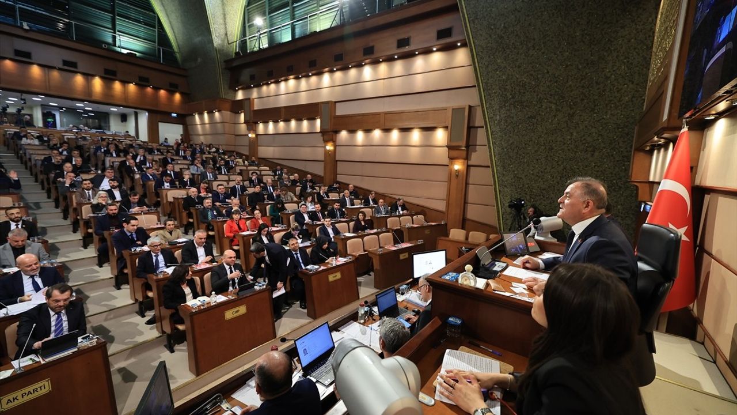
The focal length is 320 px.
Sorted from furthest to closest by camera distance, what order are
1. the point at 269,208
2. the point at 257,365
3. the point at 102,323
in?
1. the point at 269,208
2. the point at 102,323
3. the point at 257,365

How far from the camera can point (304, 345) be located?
230cm

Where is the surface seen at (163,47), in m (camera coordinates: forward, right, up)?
(16.22, -10.52, 8.19)

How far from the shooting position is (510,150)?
19.6ft

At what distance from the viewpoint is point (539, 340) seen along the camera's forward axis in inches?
38.0

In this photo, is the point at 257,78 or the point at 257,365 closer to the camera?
the point at 257,365

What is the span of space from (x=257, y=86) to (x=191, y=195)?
9045mm

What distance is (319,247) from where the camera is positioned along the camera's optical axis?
18.7 ft

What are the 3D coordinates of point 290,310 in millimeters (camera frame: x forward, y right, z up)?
(4887, -1205, -1587)

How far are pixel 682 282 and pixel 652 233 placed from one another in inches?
58.4

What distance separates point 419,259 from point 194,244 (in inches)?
144

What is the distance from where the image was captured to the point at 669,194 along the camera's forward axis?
2.72 metres

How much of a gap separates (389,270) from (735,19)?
4830 millimetres

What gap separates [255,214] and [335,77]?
7274 mm

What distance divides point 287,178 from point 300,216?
4.73 metres

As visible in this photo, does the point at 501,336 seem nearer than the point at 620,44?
Yes

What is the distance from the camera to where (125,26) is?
49.9 feet

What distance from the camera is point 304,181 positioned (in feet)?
37.7

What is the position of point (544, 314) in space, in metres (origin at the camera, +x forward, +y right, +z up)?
(1.05, 0.58, -0.35)

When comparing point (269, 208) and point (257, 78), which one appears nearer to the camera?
point (269, 208)

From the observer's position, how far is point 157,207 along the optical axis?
8.36 meters

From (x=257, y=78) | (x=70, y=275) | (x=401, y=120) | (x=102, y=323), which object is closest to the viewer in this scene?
(x=102, y=323)

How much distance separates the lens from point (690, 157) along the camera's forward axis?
8.98 ft
